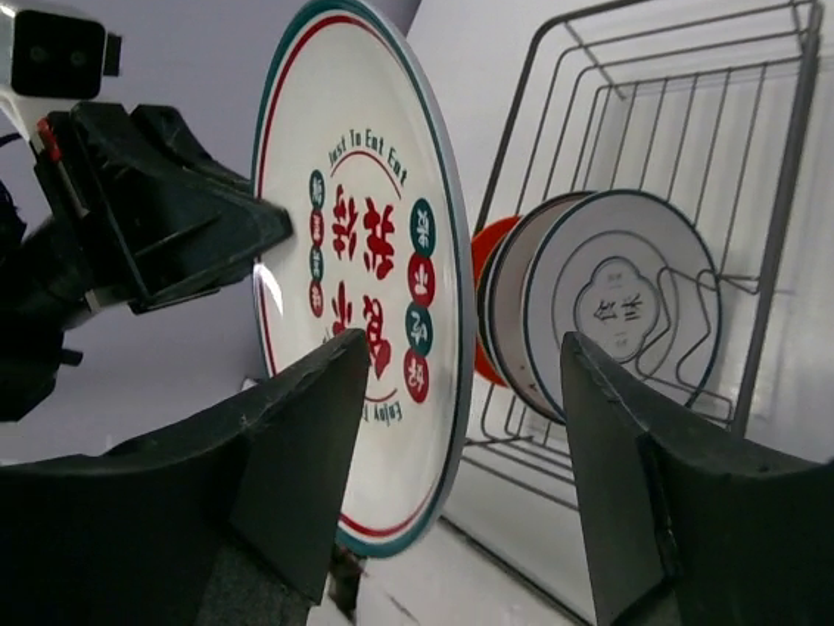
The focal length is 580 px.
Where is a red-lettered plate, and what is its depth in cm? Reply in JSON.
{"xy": [351, 140], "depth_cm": 19.6}
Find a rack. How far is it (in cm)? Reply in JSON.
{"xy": [672, 92], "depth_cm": 55.3}
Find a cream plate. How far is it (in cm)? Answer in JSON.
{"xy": [624, 273], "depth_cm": 43.3}
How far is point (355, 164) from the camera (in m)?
0.195
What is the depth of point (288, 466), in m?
0.092
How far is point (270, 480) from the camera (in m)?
0.084
